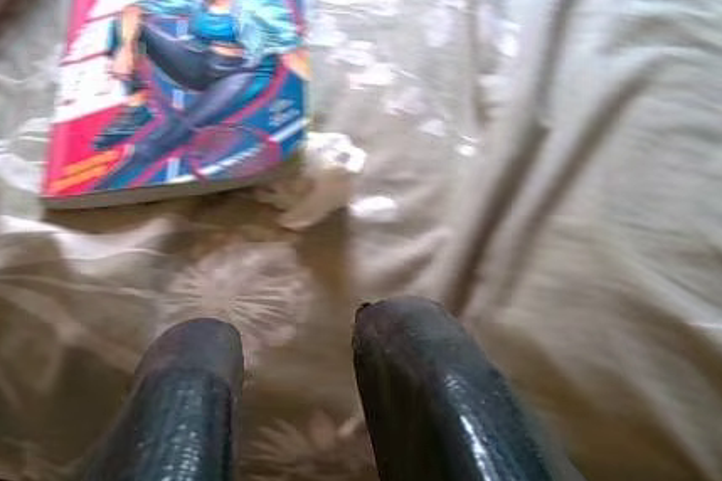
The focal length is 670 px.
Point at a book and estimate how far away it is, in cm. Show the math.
Pixel: (182, 78)
Edge pixels: (60, 75), (307, 62)
Apparent size = √((307 − 60)² + (75 − 62)²) = 247 px
Real size ≈ 15.3 cm
Distance = focal length × real size / apparent size = 670 × 15.3 / 247 = 41.5 cm
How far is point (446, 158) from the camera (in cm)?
38.1
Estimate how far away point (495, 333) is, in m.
0.346
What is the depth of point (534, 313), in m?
0.347
